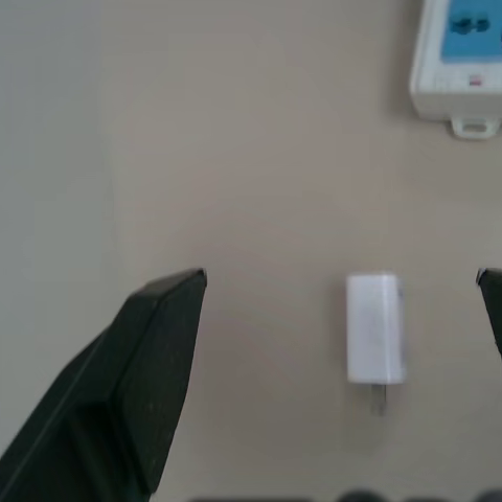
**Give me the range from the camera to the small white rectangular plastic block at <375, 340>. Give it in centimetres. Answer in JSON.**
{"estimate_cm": 17}

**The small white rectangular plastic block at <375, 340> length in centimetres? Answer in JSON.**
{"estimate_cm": 4}

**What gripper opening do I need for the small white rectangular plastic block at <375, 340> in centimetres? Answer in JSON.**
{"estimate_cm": 2}

